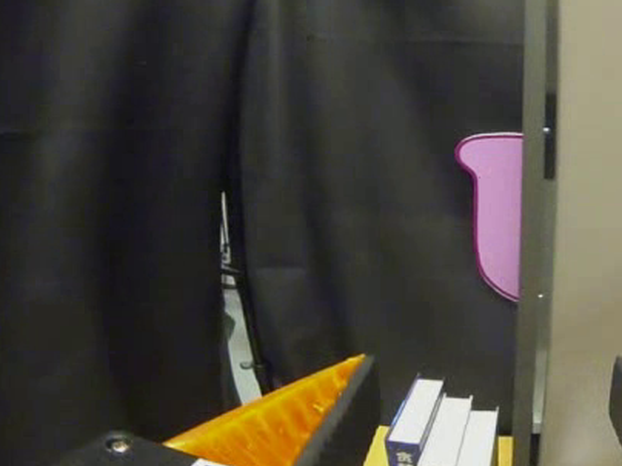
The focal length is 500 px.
Prompt: Find the depth of point (565, 352). Report lengths in cm. Format: JSON
Response: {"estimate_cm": 27.9}

Prompt: Let me know the depth of point (233, 46). Report lengths in cm. Format: JSON
Response: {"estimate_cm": 63.0}

Prompt: What depth does the camera see point (177, 385) at? Report lengths in cm. Format: JSON
Response: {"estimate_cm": 62.3}

